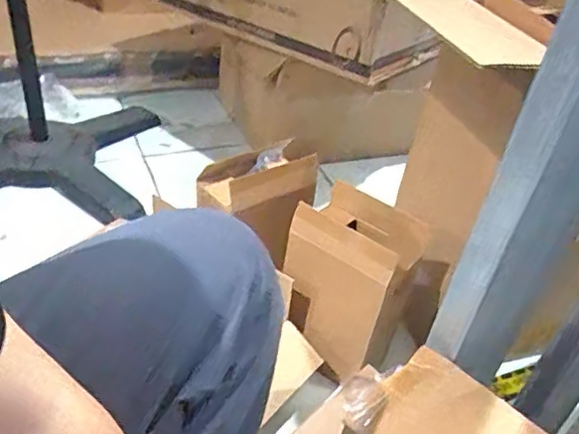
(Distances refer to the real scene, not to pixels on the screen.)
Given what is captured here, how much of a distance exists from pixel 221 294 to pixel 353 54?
812 mm

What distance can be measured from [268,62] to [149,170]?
14.75 inches

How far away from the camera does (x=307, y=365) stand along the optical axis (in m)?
0.844

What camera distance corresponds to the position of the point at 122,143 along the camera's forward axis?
4.653 ft

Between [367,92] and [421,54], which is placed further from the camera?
[367,92]

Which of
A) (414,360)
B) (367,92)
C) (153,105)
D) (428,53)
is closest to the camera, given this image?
(414,360)

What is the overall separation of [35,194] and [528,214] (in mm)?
952

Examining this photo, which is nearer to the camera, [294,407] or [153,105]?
[294,407]

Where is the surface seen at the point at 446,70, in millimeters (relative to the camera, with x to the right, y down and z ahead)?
(231, -216, 875)

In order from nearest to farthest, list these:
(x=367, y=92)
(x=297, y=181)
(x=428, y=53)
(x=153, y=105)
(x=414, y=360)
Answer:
1. (x=414, y=360)
2. (x=297, y=181)
3. (x=428, y=53)
4. (x=367, y=92)
5. (x=153, y=105)

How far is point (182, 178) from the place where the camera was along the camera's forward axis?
1372mm

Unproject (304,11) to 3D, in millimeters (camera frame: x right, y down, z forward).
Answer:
(28, -397, 1138)

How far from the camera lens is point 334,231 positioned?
2.667 feet

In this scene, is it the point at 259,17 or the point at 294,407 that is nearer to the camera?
the point at 294,407

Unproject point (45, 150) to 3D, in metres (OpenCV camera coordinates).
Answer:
(-0.537, -0.146, 1.271)

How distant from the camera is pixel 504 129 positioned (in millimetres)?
825

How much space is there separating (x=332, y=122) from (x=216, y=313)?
110.9 centimetres

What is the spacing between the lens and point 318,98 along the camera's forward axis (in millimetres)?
1445

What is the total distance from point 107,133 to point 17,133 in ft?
0.732

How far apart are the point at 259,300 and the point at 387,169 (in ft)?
3.516

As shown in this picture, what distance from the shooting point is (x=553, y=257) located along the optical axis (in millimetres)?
939

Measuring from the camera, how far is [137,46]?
5.224ft

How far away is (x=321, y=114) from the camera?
1.459 metres
